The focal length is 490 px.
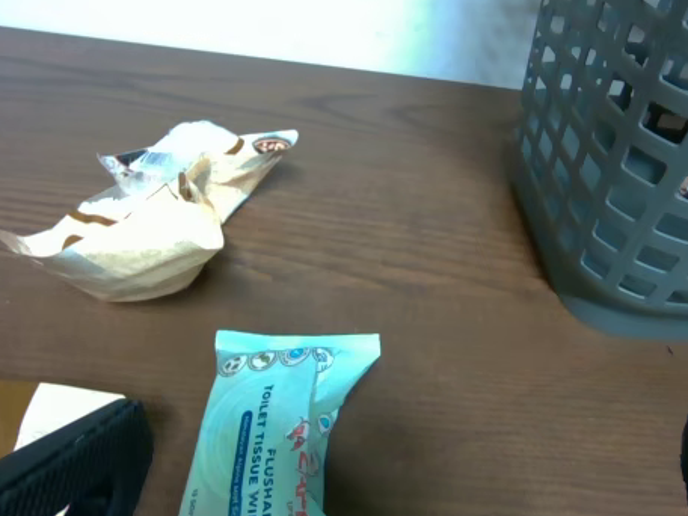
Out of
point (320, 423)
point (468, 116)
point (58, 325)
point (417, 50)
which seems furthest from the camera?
point (417, 50)

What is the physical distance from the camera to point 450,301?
0.31 metres

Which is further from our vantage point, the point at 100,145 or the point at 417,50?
the point at 417,50

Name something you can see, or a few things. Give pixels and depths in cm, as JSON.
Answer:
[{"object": "white wall", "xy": [273, 14], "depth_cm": 54.2}]

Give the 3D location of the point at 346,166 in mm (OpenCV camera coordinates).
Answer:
(3, -78, 418)

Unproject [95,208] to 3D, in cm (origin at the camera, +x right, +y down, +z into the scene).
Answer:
(-13.2, -2.6, 27.1)

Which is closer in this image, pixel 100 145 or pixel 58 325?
pixel 58 325

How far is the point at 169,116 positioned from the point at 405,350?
31.3 cm

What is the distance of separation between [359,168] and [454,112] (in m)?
0.16

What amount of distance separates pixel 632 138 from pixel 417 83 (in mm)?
374

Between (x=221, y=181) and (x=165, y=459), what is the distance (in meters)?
0.18

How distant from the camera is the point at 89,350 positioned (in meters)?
0.27

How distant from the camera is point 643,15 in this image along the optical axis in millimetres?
206

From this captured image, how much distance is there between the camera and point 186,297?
298 millimetres

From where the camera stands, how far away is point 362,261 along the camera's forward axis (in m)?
0.33

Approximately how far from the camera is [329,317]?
11.64 inches

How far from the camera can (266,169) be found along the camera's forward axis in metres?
0.35

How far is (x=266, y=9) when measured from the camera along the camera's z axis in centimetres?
53.9
